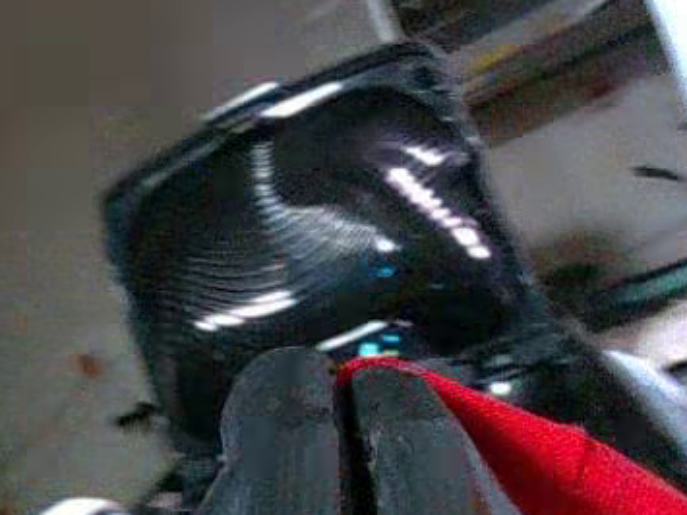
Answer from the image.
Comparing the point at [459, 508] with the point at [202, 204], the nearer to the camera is the point at [459, 508].
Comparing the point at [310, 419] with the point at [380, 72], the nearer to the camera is the point at [310, 419].
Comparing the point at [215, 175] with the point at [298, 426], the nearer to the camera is the point at [298, 426].
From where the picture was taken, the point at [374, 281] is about 97 cm away.
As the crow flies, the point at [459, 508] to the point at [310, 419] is 2 cm.
